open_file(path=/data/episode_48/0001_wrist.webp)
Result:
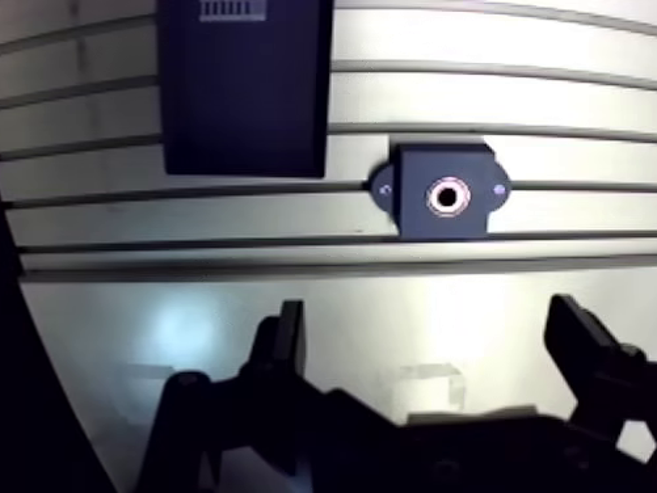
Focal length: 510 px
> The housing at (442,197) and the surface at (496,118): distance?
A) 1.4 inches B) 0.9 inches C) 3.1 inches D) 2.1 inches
C
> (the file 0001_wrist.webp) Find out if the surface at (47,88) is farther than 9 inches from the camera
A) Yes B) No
A
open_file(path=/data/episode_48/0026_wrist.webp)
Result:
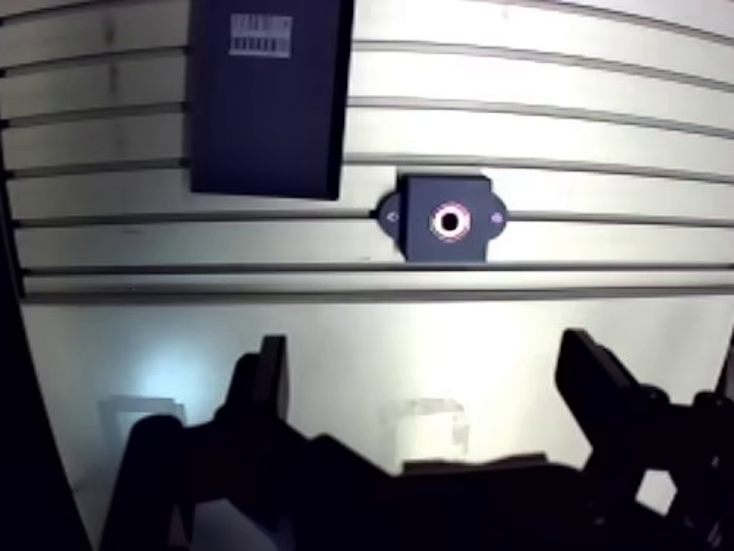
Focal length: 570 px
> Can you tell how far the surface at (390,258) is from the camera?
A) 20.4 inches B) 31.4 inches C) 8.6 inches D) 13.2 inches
A
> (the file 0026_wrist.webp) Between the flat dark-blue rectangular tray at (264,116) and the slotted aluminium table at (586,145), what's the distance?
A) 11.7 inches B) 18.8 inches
A
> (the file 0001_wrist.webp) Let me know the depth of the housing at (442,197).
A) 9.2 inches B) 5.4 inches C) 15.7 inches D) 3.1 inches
C
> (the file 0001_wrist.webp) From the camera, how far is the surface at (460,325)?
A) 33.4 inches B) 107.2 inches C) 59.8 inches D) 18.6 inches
D
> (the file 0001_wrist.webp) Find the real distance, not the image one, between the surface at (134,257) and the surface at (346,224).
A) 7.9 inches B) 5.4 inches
A
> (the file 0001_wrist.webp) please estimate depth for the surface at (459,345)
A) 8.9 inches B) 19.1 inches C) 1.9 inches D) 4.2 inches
B
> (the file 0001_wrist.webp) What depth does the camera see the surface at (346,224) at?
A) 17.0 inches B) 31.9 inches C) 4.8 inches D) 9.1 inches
A
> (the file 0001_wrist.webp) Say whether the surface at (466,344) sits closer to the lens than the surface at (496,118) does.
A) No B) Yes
A
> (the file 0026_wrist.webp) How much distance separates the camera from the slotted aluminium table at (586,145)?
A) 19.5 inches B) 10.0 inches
A
